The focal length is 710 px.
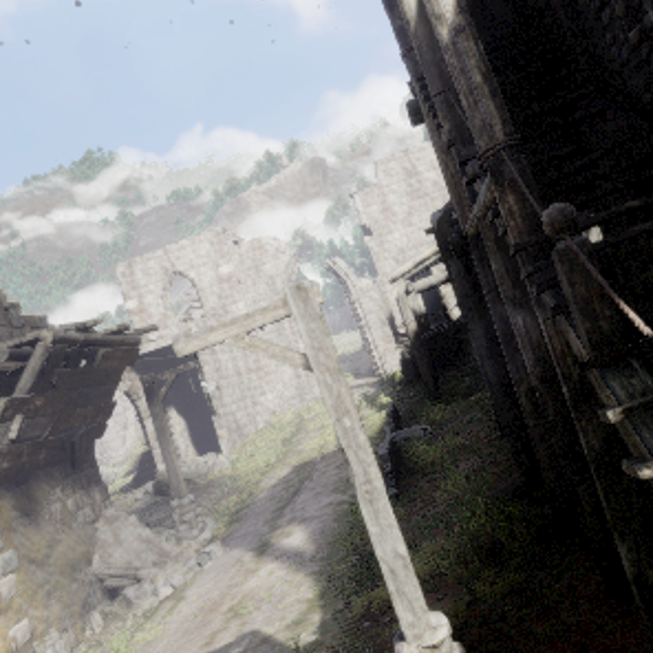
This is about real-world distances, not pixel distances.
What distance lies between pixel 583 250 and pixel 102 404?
16.2 metres

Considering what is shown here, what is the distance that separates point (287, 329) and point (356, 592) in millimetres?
26000

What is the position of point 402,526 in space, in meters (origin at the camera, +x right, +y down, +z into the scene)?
(1.68, 3.96, 15.26)

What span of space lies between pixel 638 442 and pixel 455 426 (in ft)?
57.1

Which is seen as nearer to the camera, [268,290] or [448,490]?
[448,490]

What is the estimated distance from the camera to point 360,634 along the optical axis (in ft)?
37.0

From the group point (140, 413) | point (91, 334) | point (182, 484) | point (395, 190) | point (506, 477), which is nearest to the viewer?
point (506, 477)

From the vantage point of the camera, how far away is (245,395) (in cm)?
3789

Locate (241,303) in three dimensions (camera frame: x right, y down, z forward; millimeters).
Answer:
(-4246, -1492, 38447)

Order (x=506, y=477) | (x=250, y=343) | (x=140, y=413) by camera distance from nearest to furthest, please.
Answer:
(x=250, y=343)
(x=506, y=477)
(x=140, y=413)

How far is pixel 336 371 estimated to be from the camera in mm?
7358

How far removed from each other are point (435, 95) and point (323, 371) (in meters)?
4.28

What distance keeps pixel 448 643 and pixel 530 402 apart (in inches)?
197

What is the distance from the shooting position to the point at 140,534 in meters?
19.6

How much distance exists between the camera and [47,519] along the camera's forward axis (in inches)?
669

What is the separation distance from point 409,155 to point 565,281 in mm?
33781

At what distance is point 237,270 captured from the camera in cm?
3876

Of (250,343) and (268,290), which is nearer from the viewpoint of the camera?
(250,343)

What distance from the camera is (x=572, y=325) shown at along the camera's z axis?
575 cm

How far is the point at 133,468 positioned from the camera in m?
54.0

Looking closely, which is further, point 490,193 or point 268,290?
point 268,290

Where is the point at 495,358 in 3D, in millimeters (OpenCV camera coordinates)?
(3435, 576, 14082)

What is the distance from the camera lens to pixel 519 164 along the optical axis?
22.0 feet
